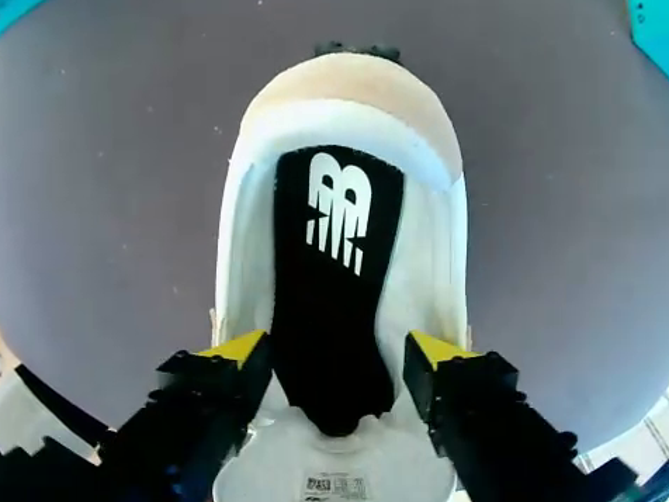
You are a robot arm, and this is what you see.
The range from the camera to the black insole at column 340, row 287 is 14.5 centimeters.
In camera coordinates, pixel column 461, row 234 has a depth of 8.7 centimeters.
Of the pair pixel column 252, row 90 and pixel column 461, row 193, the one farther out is pixel column 252, row 90.
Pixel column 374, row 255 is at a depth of 14.1 centimeters.
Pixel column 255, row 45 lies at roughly 13.8 centimeters from the camera.
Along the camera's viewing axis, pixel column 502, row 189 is 16.4 centimeters out.
